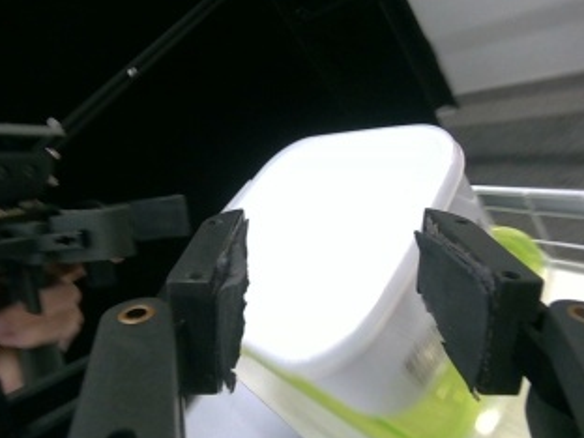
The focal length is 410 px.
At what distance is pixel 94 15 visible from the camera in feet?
3.523

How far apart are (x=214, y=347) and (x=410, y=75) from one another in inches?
54.09

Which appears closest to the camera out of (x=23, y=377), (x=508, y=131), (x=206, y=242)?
(x=206, y=242)

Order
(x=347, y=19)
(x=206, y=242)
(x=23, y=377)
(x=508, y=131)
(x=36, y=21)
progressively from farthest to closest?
(x=508, y=131)
(x=347, y=19)
(x=36, y=21)
(x=23, y=377)
(x=206, y=242)

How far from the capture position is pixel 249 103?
136.4 centimetres

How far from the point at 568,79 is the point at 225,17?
1.386m

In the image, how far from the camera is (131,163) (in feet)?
3.884

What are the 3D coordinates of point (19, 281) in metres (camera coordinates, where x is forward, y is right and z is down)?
(0.227, -0.152, 0.035)

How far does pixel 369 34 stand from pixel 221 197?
27.85 inches

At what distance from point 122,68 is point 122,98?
8.3cm

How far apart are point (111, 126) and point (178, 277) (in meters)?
1.192

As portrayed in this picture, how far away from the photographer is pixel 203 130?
50.70 inches

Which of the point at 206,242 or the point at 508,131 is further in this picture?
the point at 508,131

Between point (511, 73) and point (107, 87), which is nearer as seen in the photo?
point (107, 87)

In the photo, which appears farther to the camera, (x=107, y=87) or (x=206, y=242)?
(x=107, y=87)

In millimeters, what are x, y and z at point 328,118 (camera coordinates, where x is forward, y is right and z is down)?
(1553, 140, -383)

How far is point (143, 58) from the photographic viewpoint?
115.0 cm

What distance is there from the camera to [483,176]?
1.581m

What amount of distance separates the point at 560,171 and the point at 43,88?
1606 millimetres

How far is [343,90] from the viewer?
1528mm

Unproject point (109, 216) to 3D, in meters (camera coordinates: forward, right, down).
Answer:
(0.212, -0.095, -0.001)

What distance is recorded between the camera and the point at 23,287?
0.722 feet

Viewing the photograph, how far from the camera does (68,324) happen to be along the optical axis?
26.3cm
